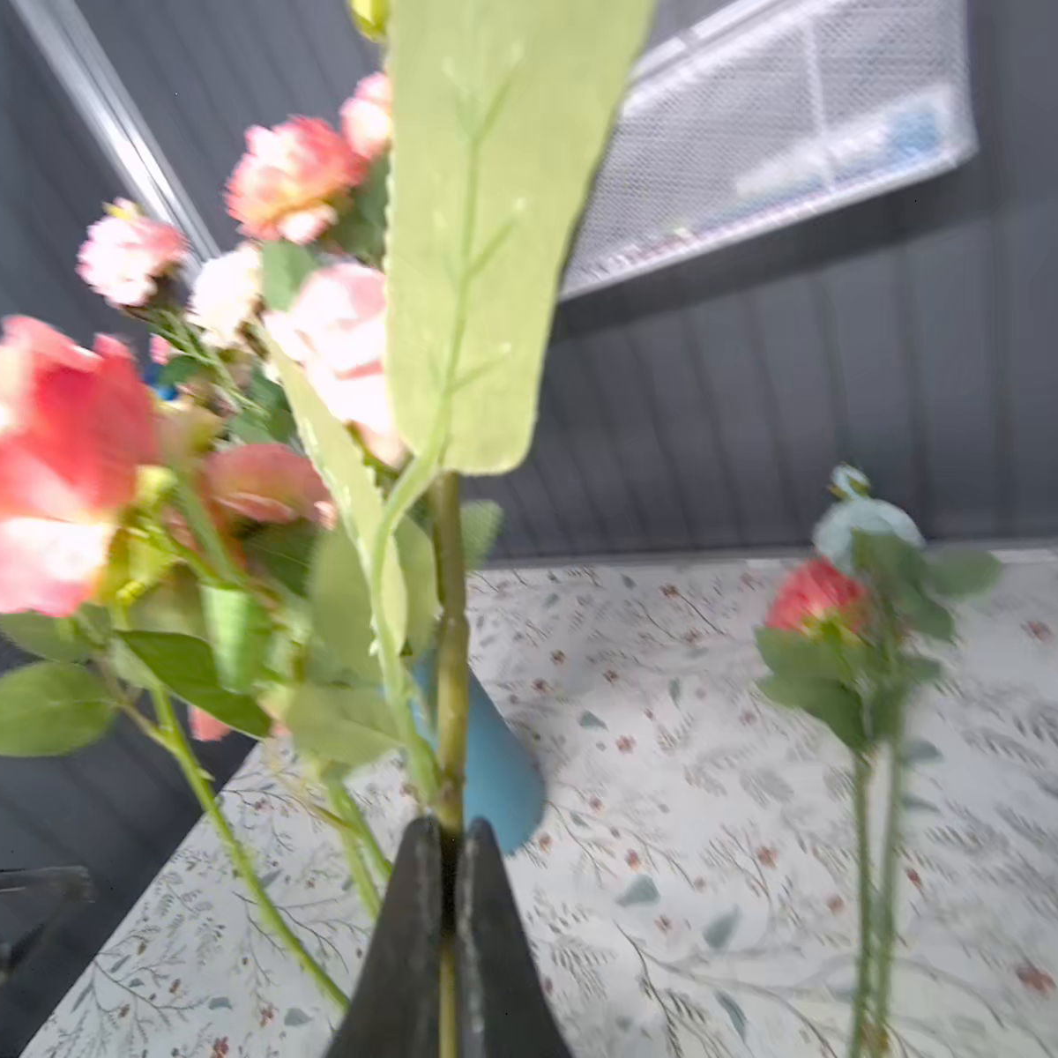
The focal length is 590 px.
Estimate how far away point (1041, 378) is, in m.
0.475
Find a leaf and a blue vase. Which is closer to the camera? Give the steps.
Leaf: pixel (39, 711), depth ≈ 21.4 cm
Blue vase: pixel (503, 780), depth ≈ 49.6 cm
Depths: 21.4 < 49.6
Closer: leaf
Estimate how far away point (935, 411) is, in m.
0.524
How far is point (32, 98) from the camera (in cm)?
71.0
